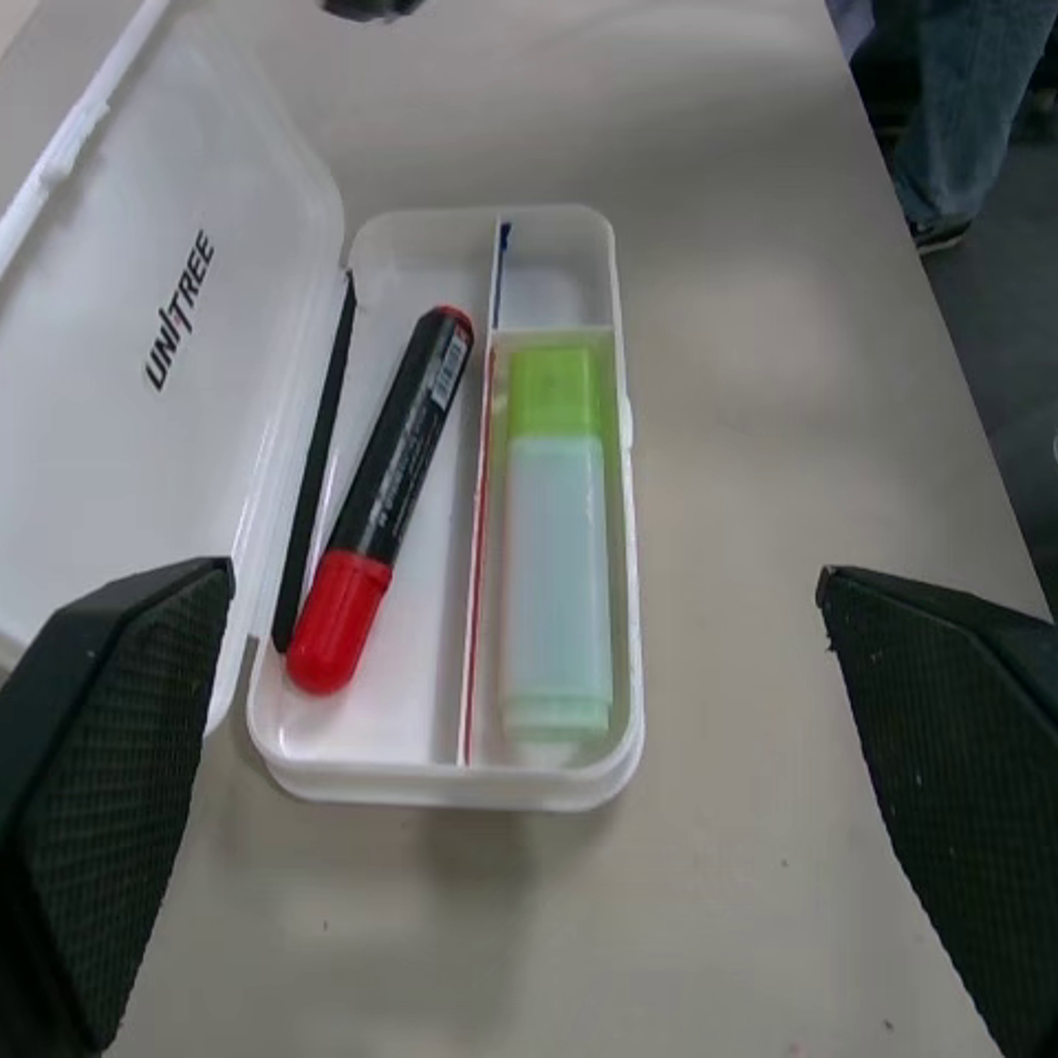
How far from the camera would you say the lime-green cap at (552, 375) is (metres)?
0.24 metres.
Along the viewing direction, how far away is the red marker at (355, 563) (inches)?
8 inches.
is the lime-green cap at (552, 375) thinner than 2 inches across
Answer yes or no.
Yes.
